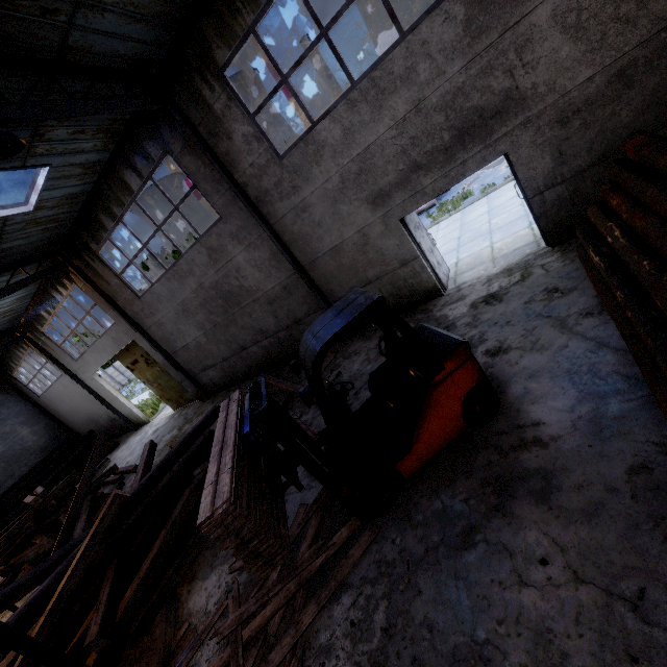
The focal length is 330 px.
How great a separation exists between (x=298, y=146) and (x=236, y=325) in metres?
6.21

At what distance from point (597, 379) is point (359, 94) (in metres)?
6.36

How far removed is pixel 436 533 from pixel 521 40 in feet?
24.3

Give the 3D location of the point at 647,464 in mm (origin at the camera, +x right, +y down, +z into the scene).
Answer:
(2920, 1216, 3100)

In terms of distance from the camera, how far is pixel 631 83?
5250 millimetres

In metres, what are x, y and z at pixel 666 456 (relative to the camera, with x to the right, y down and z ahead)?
(3.05, 1.13, 3.05)

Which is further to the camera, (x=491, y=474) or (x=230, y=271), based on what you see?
(x=230, y=271)

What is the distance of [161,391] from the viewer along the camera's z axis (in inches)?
644

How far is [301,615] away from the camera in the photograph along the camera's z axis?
3.96 m

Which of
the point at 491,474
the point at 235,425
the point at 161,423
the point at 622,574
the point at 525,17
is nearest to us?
the point at 622,574

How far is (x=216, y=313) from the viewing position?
11.5 meters

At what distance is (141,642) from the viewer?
542 centimetres

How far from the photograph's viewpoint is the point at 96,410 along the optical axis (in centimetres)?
1978

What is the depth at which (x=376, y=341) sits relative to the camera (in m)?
8.70

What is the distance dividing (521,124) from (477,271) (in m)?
3.32

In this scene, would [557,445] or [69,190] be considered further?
[69,190]

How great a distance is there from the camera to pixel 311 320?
33.7 feet

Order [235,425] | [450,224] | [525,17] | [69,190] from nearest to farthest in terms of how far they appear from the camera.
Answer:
[235,425] → [525,17] → [69,190] → [450,224]

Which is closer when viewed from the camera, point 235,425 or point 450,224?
point 235,425

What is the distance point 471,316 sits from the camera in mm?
6855

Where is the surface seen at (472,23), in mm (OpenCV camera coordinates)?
(2262, -5041, 5422)

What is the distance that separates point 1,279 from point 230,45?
11.4 metres

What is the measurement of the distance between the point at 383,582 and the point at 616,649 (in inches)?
82.3
